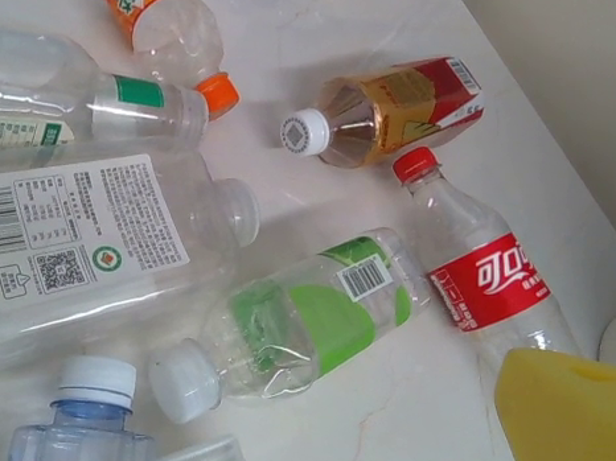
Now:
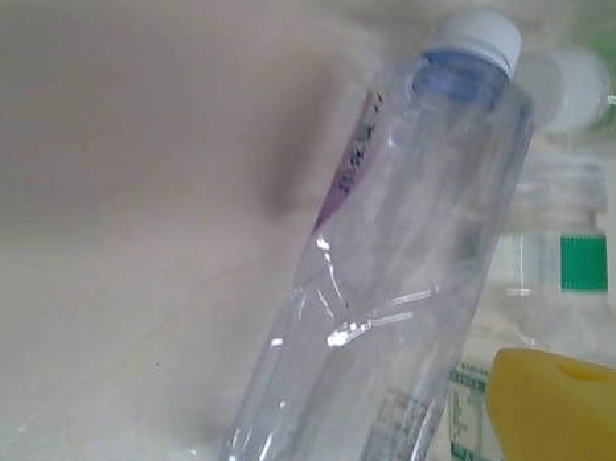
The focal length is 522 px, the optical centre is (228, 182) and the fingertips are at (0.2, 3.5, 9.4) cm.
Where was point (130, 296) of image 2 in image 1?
out of view
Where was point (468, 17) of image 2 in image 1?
[79, 366]
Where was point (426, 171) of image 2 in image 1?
out of view
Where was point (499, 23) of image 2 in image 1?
[104, 364]
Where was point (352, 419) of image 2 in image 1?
out of view
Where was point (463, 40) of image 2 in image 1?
[78, 388]
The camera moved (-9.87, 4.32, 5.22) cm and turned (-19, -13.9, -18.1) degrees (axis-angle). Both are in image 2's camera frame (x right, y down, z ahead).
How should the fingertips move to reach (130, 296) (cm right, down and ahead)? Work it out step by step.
Same point in image 1: out of view, so can't triangulate
Estimated depth ≈ 17.0 cm
Right of the camera = (x - centre x) · depth / focal length = (130 - 228) · 17.0 / 522 = -3.2 cm
Down from the camera = (y - centre y) · depth / focal length = (296 - 182) · 17.0 / 522 = 3.7 cm
From the fingertips = (right, down, depth) - fingertips = (-3.2, 3.7, 17.0) - (0.2, 3.5, 9.4) = (-3.4, 0.2, 7.6) cm
Between the fingers? no
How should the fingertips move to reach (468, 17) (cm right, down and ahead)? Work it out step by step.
Same point in image 1: (79, 366)
Lens distortion: small
With the camera's turn undone = (79, 366) rotated by (19, 13.9, 18.1) degrees = (193, 153)
Disparity in x = 193 - 468 = -275 px
Pixels from centre = 193 - 228 = -35 px
Depth = (focal length · move right - pixels from centre · move ahead) / disparity = (522 · (-9.87) - (-35) · 5.22) / (-275) = (-5152.14 - (-182.7)) / (-275) = -4969.44 / (-275) = 18.1 cm
Right of the camera = (x - centre x) · depth / focal length = (468 - 228) · 18.1 / 522 = 8.3 cm
Down from the camera = (y - centre y) · depth / focal length = (17 - 182) · 18.1 / 522 = -5.7 cm
From the fingertips = (right, down, depth) - fingertips = (8.3, -5.7, 18.1) - (0.2, 3.5, 9.4) = (8.1, -9.2, 8.7) cm
Between the fingers? no
